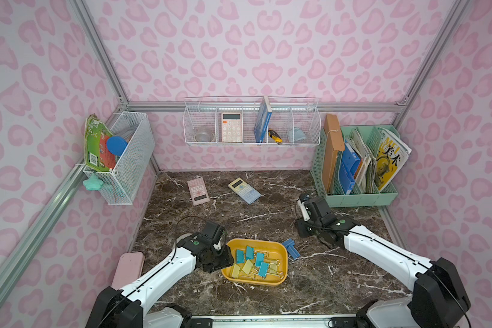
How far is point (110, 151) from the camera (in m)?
0.773
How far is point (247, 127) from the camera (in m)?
1.045
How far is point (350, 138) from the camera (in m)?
1.038
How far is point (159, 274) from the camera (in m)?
0.497
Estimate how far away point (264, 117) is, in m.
0.871
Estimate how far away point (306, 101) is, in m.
0.969
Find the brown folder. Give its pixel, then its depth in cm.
(334, 142), 85.2 cm
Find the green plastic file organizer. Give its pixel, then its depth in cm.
(353, 166), 97.5 cm
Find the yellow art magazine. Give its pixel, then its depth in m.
(389, 164), 1.009 m
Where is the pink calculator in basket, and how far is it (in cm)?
(231, 123), 95.9 cm
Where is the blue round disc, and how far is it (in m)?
(116, 145), 0.771 m
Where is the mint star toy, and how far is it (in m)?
(95, 184), 0.638 m
